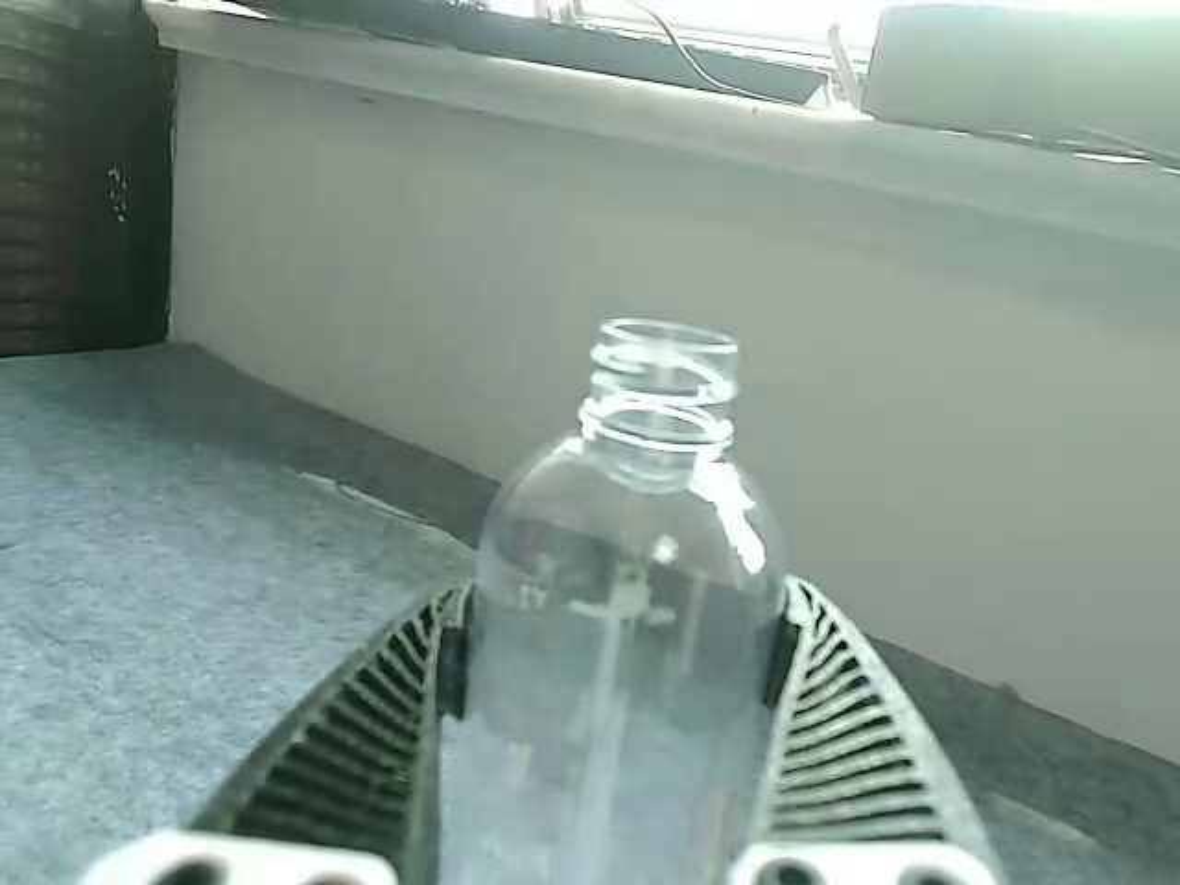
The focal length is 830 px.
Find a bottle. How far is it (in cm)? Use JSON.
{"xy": [629, 581], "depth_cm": 11.4}
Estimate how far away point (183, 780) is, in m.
0.291
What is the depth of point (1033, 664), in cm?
44.1
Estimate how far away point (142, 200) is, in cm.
67.9
